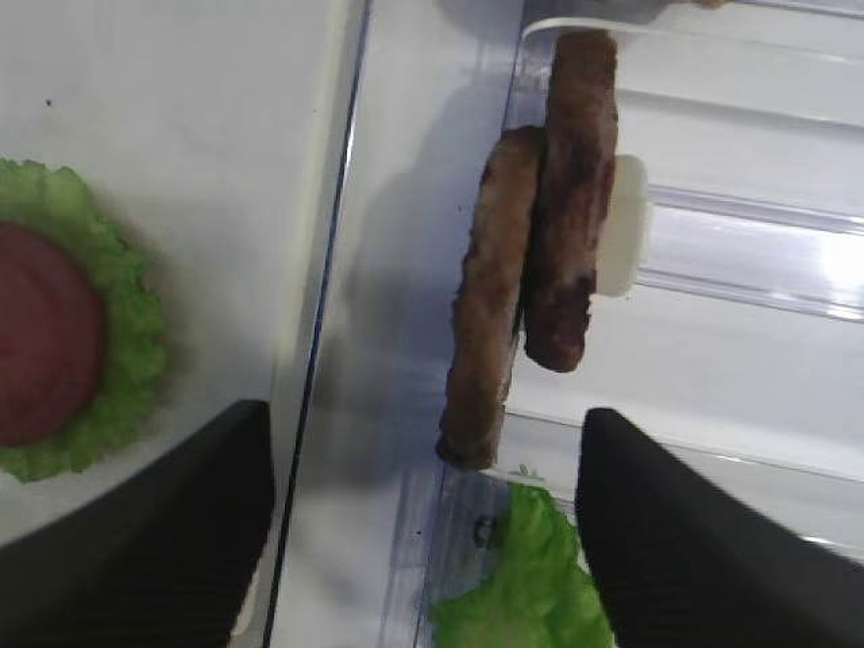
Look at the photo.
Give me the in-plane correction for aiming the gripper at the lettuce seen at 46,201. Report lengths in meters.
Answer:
Move the gripper 0.135 m to the left and 0.016 m up.
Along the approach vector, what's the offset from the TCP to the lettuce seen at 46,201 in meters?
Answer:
That'd be 0.125 m.
